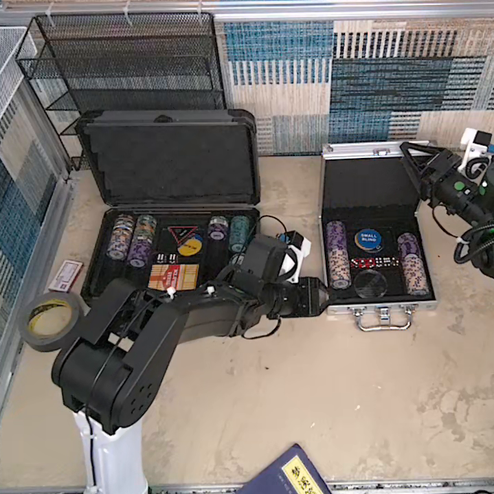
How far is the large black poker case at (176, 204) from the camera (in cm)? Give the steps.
Edge pixels: (93, 204), (260, 204)
Physical size ≈ 34.3 cm
Size in pixels = 260 − 93 = 167 px
Focal length ≈ 520 px
Distance = focal length × physical size ÷ size in pixels = 520 × 34.3 ÷ 167 = 106.8 cm
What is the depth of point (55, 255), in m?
1.08
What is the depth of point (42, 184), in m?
1.19
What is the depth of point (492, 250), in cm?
75.4
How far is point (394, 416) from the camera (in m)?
0.86
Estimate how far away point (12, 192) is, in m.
1.05
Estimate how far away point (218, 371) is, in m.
0.91
